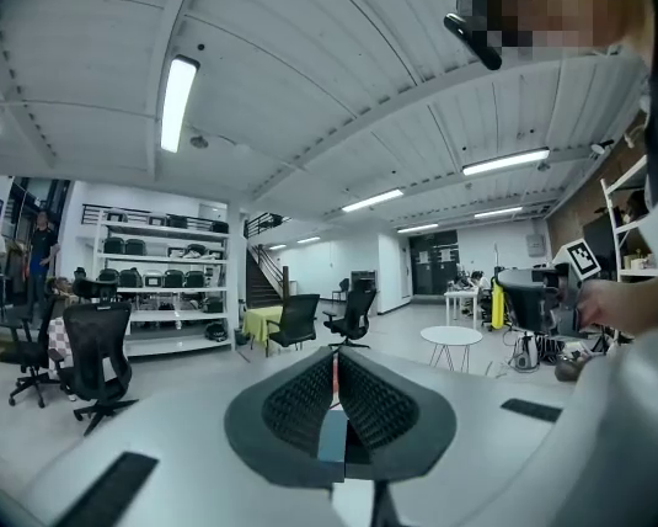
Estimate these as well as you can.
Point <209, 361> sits 7 ft from the camera.
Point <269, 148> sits 7 ft from the camera.
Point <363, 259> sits 18 ft from the camera.
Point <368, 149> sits 8 ft from the camera.
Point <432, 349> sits 9 ft from the camera.
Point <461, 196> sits 12 ft from the camera.
